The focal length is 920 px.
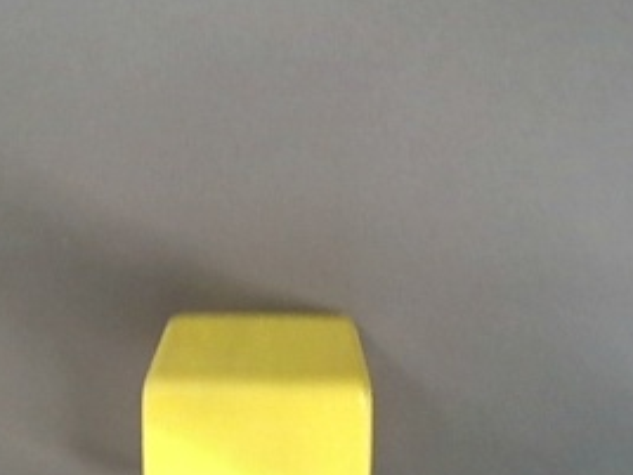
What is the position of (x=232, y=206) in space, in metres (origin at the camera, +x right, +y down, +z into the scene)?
(-0.022, -0.008, 0.234)

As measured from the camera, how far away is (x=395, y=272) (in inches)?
9.42

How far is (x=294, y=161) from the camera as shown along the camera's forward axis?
0.232 m

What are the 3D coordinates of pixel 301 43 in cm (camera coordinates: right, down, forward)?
(-0.4, -4.8, 22.6)

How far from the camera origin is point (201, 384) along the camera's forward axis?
0.193 meters

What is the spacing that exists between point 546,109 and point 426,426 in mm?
89

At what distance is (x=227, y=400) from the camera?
0.633 feet

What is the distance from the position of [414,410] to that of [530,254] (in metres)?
0.052

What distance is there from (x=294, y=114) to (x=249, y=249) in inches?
1.43

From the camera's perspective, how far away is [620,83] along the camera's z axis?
231mm

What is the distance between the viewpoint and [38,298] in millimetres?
237

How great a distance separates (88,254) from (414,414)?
3.81 inches

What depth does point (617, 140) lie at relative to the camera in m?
0.234

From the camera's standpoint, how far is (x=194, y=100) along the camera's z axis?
0.227 m

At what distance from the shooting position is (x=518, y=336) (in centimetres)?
24.4

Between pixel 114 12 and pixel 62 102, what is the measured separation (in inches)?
1.02

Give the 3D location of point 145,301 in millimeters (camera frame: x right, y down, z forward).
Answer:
(-45, 17, 238)
